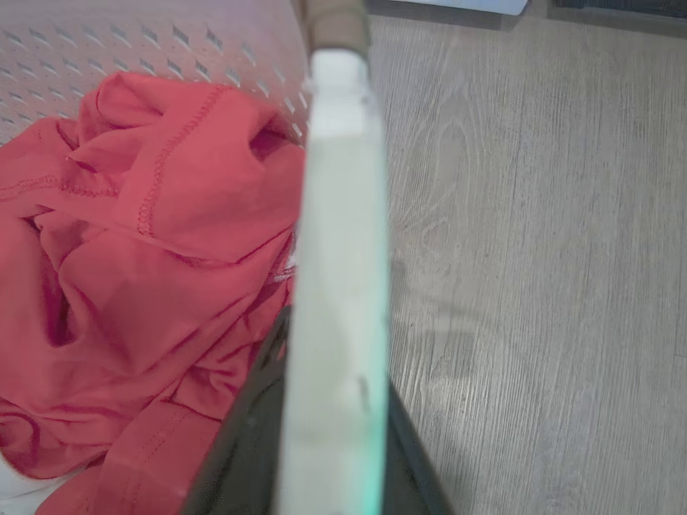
Which one is deeper in the image, the spot at (94, 491) or the spot at (539, 179)?

the spot at (539, 179)

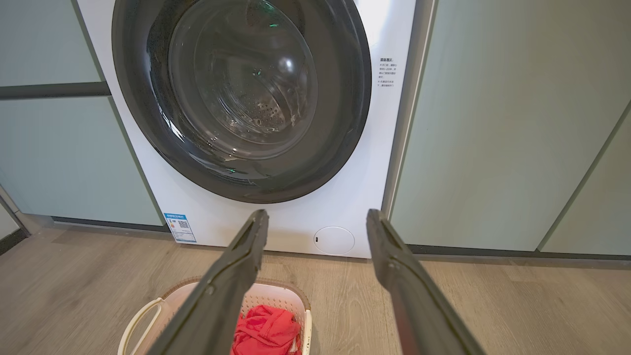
Which one is deeper in the image, the spot at (154, 169) or the spot at (166, 101)?

the spot at (154, 169)

